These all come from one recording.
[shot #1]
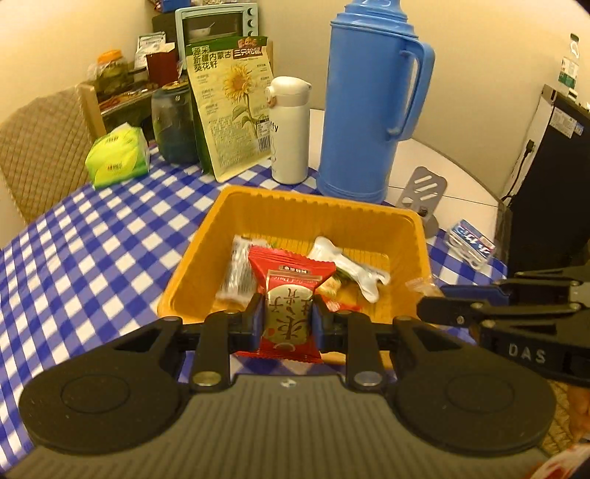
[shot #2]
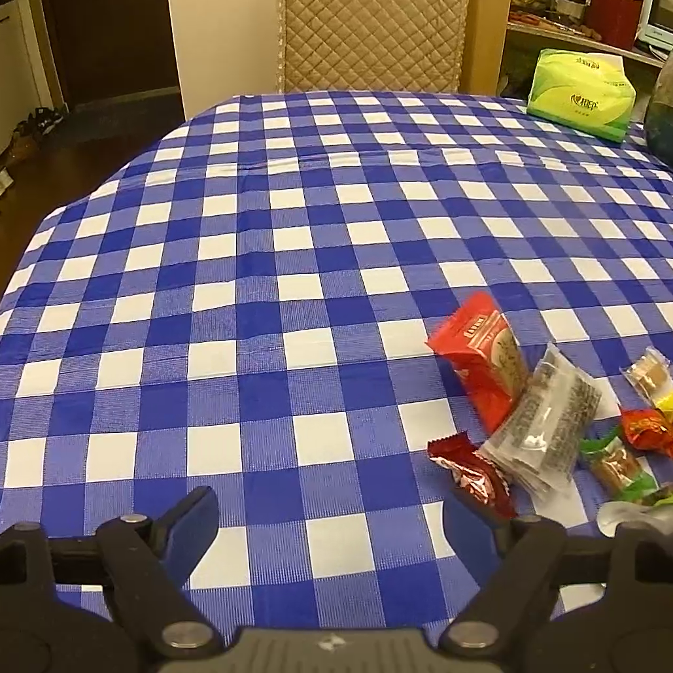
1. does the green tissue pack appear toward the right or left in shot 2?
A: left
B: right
B
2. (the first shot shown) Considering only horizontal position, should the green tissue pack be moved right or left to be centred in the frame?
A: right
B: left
A
